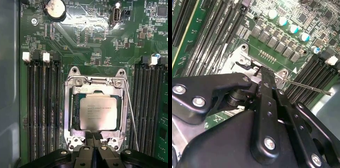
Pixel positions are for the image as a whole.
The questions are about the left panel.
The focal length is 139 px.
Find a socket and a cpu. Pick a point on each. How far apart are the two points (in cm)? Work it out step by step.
Socket: pixel (67, 105), depth ≈ 16.5 cm
Cpu: pixel (98, 113), depth ≈ 16.3 cm
Gap across the image ≈ 3.8 cm
Depth gap = 16.5 - 16.3 = 0.2 cm
Straight-line distance = √(gap across the image² + depth gap²) = √(3.8² + 0.2²) = 3.8 cm
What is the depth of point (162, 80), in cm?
16.4
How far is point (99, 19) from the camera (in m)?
0.159
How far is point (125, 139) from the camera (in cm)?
17.5
